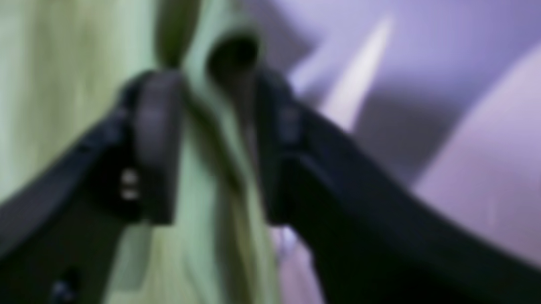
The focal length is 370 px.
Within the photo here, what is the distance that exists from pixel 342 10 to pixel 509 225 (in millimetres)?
124

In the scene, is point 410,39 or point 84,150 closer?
point 84,150

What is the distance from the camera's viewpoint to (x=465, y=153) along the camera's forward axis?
184mm

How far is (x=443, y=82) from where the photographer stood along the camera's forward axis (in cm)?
18.3

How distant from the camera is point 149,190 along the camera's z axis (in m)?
0.090

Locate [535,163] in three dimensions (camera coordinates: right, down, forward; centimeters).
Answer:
(11.9, 0.4, 18.7)

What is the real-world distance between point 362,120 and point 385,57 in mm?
32

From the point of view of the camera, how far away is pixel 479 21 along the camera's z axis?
0.608 feet

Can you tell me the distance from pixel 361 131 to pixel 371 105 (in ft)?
0.044

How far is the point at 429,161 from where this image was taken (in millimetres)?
182

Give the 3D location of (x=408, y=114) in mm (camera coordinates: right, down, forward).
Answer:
(63, -18, 181)

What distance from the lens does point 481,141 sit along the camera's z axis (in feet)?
0.606

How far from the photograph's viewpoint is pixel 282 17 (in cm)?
17.6

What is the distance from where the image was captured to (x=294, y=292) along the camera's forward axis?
169 mm

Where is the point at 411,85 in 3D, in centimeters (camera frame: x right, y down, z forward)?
(6.5, -3.2, 18.2)

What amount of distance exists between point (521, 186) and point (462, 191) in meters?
0.027

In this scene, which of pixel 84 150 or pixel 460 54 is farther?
pixel 460 54

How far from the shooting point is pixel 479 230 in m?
0.185

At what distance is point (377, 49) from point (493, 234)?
0.098 m

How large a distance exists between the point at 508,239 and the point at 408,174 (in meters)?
0.052
